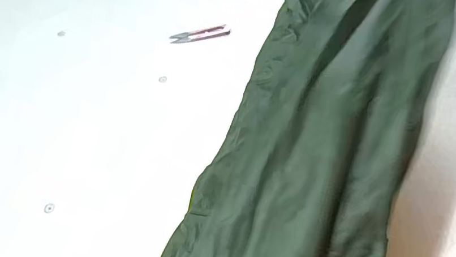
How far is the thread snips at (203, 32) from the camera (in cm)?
66.5
